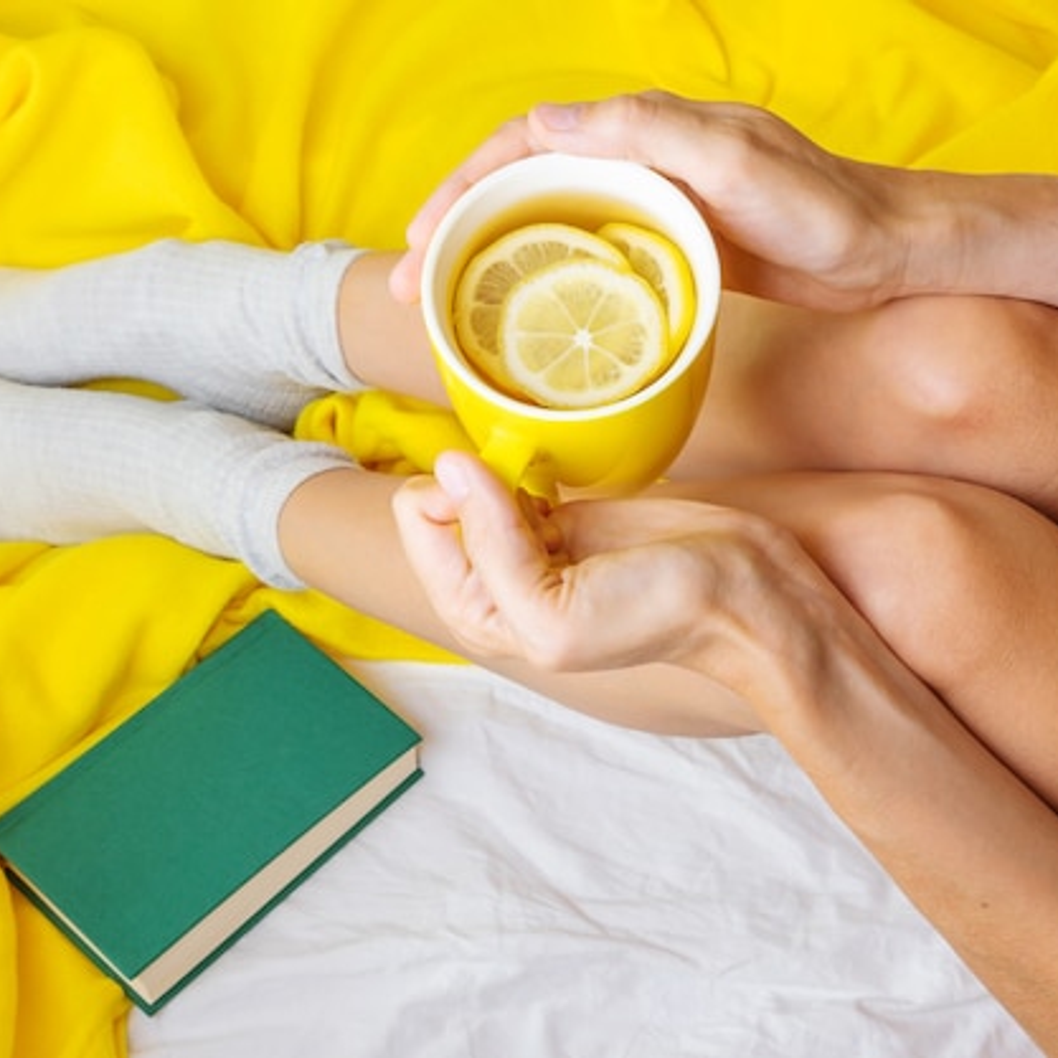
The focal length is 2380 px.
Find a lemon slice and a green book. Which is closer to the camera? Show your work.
Lemon slice: at (582, 333), depth ≈ 89.4 cm
Green book: at (204, 805), depth ≈ 114.7 cm
Depths: 89.4 < 114.7
Closer to the camera: lemon slice
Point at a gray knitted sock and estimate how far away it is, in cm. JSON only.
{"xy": [135, 320], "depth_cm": 124.1}
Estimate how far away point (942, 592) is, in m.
0.926
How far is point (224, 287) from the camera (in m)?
1.214
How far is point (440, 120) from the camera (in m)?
1.361
